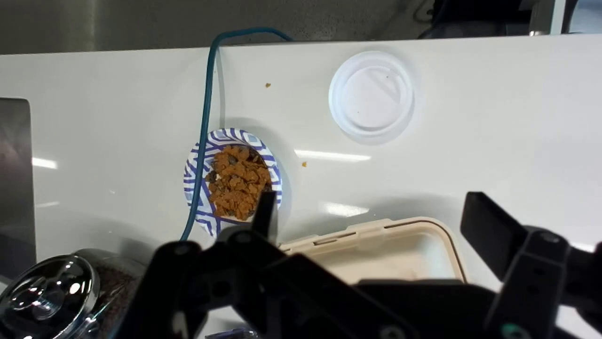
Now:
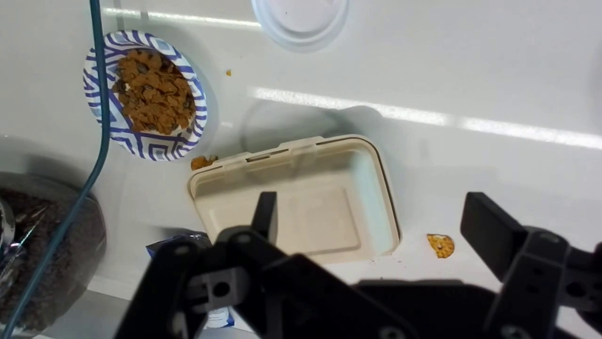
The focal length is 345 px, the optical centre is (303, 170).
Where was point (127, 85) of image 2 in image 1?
[217, 175]
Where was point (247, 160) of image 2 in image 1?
[314, 243]
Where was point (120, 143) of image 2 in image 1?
[202, 225]
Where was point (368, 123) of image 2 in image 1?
[436, 210]
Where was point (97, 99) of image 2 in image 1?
[191, 185]
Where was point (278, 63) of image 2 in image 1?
[349, 155]
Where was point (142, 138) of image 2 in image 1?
[221, 222]
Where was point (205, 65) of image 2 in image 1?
[285, 157]
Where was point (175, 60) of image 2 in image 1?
[260, 150]
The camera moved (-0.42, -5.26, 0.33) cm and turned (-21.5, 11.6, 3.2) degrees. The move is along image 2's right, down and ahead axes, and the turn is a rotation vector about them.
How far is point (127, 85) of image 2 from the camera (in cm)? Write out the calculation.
Match in image 1: (217, 175)
Lens distortion: small
With the camera's turn undone = (217, 175) rotated by (21.5, -11.6, -3.2) degrees = (124, 42)
Parallax in y = 42 - 85 = -43 px
Pixels from centre = 42 - 170 = -128 px
Depth = (focal length × move down - pixels from centre × move ahead) / parallax = (345 × (-5.26) - (-128) × 0.33) / (-43) = (-1814.7 - (-42.24)) / (-43) = -1772.46 / (-43) = 41.2 cm
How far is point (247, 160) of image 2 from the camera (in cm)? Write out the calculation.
Match in image 1: (314, 243)
Lens distortion: small
With the camera's turn undone = (314, 243) rotated by (21.5, -11.6, -3.2) degrees = (243, 113)
Parallax in y = 113 - 160 = -47 px
Pixels from centre = 113 - 170 = -57 px
Depth = (focal length × move down - pixels from centre × move ahead) / parallax = (345 × (-5.26) - (-57) × 0.33) / (-47) = (-1814.7 - (-18.81)) / (-47) = -1795.89 / (-47) = 38.2 cm
